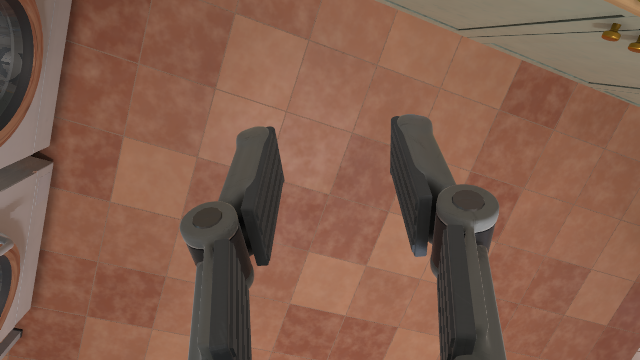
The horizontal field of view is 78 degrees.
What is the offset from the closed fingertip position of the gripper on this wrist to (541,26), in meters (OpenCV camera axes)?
(0.476, -0.331, 0.730)

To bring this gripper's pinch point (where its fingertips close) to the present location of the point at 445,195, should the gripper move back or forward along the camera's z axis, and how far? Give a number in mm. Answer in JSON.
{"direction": "back", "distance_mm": 34}

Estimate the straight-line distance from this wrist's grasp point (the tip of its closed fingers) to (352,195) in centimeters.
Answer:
139.5

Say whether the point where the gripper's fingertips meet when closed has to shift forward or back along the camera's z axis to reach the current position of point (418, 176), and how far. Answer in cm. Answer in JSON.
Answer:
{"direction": "back", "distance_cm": 2.5}

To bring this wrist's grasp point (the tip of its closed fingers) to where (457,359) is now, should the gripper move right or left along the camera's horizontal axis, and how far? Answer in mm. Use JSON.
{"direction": "right", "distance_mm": 21}

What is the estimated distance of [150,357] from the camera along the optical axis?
1649 millimetres

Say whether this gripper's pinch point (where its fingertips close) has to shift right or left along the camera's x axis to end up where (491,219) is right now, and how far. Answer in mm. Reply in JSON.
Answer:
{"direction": "right", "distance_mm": 36}

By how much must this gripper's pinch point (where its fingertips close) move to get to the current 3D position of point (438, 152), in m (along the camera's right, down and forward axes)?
(0.030, -0.006, -0.017)

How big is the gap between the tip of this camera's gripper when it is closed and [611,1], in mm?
644

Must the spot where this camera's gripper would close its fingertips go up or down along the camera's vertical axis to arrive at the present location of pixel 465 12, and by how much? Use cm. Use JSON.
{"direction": "up", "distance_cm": 41.7}

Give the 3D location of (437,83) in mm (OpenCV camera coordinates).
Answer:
(420, -345, 1426)

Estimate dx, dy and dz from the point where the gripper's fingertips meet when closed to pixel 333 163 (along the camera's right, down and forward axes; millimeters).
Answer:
(45, -58, 1339)

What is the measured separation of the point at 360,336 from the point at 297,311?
313 millimetres

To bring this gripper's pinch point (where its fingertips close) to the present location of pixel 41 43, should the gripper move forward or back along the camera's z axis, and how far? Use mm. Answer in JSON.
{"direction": "forward", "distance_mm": 874}

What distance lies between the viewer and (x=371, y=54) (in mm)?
1367

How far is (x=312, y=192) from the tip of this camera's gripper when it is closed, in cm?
136.7

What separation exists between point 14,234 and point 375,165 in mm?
1194

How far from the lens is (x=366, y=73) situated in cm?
138.5

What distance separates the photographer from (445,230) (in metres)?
0.10

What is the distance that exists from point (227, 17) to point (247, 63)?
0.499ft
